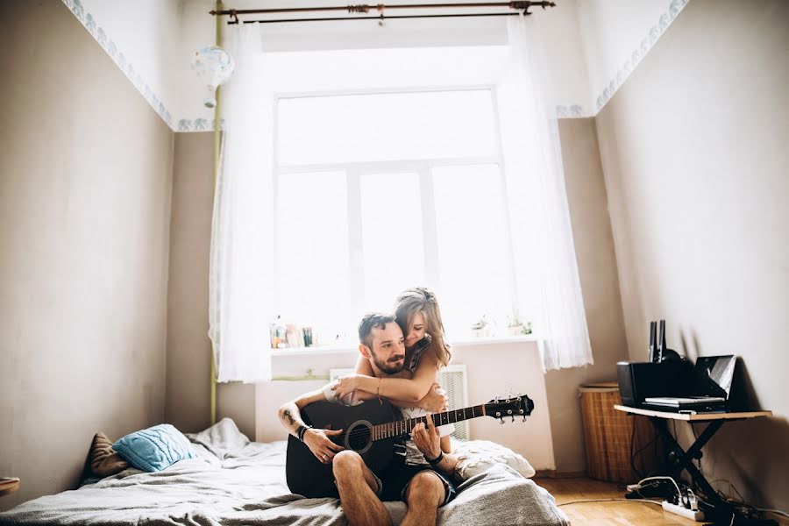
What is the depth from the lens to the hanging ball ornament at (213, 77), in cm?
278.9
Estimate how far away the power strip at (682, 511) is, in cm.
207.6
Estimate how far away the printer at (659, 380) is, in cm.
232.0
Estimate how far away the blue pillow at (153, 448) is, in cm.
211.3
